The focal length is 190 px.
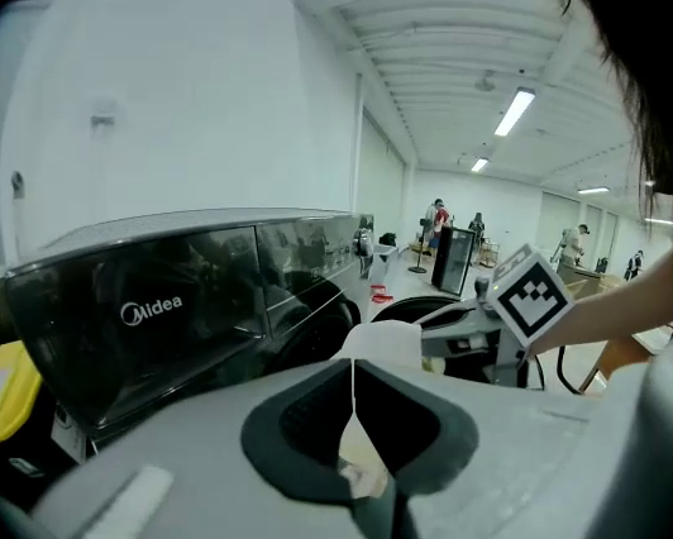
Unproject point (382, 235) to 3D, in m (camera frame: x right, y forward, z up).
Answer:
(0.952, 3.828, 0.697)

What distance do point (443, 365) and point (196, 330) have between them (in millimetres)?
275

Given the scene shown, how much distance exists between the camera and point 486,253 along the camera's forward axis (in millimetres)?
4021

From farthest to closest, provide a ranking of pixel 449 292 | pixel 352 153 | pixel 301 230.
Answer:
pixel 449 292 > pixel 352 153 > pixel 301 230

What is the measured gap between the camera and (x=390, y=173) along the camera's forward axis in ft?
11.475

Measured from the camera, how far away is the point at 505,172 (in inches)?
142.26

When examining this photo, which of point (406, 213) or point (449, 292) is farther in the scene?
point (406, 213)

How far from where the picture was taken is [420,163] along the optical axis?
4720mm

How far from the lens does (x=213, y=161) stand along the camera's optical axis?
0.720m

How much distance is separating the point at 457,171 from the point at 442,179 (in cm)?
48.7

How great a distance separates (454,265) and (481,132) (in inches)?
98.91

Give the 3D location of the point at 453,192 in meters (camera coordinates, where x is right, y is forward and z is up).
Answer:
(3.170, 4.439, 2.107)

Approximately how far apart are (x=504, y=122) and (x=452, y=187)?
320.4cm

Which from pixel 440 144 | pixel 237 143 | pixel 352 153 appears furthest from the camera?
pixel 440 144

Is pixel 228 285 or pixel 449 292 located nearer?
pixel 228 285

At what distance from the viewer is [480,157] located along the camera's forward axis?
9.750 ft

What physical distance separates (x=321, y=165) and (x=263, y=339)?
1.508 meters

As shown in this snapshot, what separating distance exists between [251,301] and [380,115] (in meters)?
3.292

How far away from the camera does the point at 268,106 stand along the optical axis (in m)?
0.854

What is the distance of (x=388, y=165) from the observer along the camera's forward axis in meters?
3.341

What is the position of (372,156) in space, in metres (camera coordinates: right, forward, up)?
(0.526, 2.593, 1.720)

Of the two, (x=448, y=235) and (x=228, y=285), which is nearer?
(x=228, y=285)

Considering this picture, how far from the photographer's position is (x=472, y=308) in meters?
0.199
